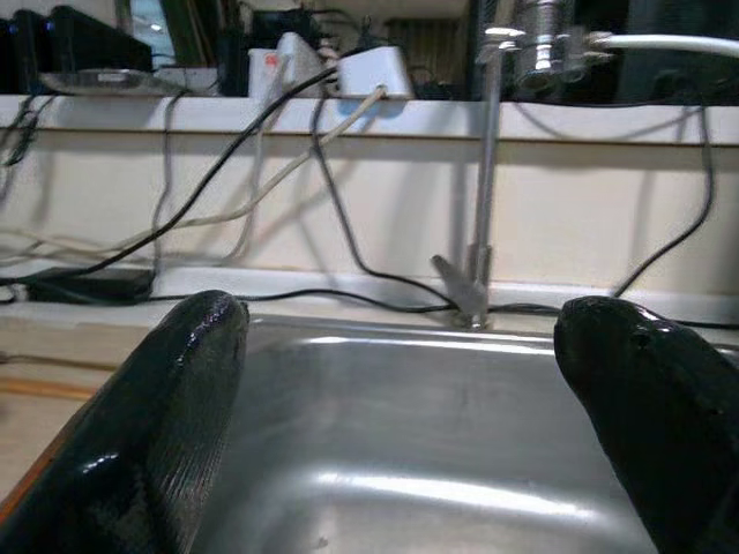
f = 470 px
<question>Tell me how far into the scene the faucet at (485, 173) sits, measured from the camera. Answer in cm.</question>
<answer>It's about 46.8 cm away.</answer>
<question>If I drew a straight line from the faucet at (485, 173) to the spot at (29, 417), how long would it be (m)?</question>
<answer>About 0.434 m, straight-line.</answer>
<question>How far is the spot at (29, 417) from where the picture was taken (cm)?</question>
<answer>I'd estimate 32.6 cm.</answer>
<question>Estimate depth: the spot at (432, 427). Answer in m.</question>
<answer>Estimated at 0.486 m.</answer>
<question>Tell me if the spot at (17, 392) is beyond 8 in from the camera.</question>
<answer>yes</answer>
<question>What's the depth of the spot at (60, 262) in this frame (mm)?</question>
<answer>I'd say 613 mm.</answer>
